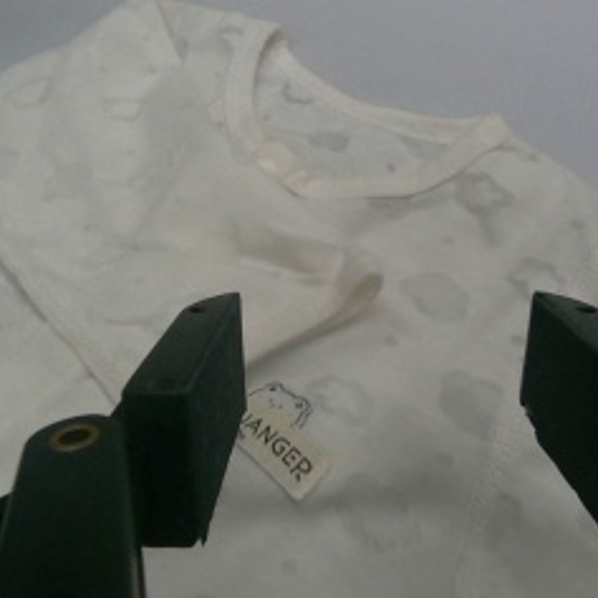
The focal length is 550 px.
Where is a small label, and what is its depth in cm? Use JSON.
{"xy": [278, 445], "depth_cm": 13.3}
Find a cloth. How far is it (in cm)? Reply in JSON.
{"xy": [160, 172], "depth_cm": 19.1}
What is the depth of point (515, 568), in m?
0.122
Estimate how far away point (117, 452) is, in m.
0.064
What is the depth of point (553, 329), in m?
0.090
